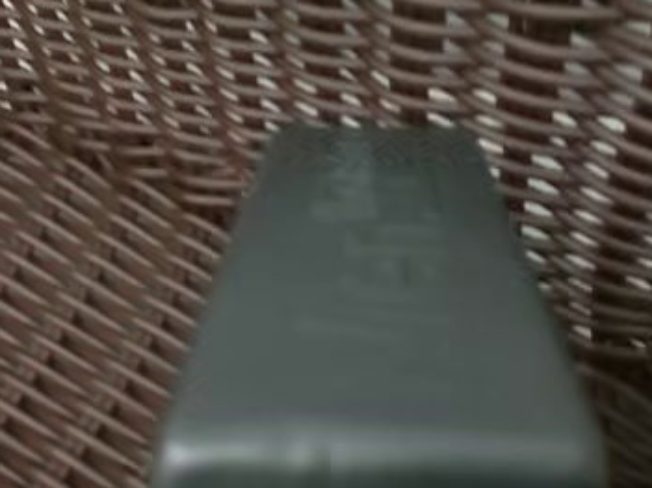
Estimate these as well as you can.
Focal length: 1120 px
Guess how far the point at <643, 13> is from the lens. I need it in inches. Measured from the camera, the point at <643, 13> is 7 in away.
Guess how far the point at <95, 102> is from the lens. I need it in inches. Measured from the camera, the point at <95, 102> is 11 in away.
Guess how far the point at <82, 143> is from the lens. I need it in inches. Measured from the camera, the point at <82, 143> is 11 in away.
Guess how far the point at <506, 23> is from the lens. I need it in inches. Measured from the camera, the point at <506, 23> is 8 in away.
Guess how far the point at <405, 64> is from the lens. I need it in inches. Measured from the camera, the point at <405, 64> is 9 in away.
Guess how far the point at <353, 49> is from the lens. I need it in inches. Measured from the camera, the point at <353, 49> is 9 in away.
